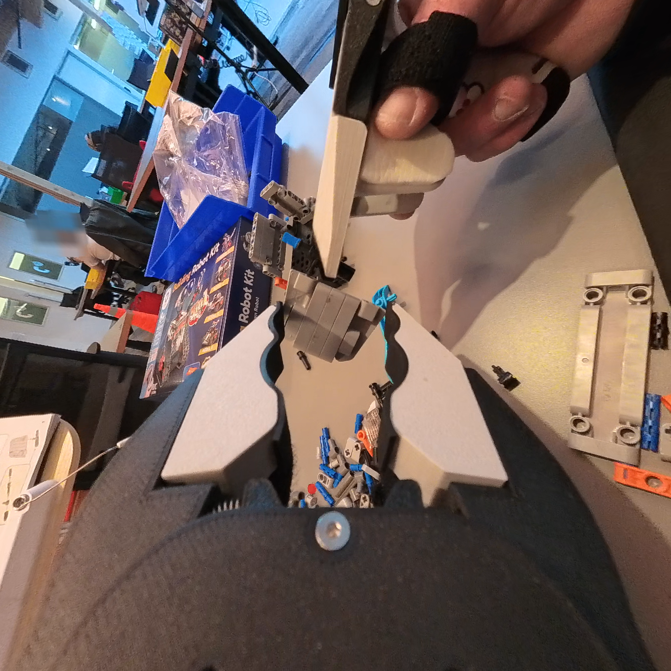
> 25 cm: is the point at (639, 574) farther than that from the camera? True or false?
false
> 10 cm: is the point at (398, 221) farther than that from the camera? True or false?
true
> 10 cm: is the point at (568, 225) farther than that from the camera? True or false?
true
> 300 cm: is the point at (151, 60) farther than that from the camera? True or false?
true
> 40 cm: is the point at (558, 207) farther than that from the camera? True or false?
false
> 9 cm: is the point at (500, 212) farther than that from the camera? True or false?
true
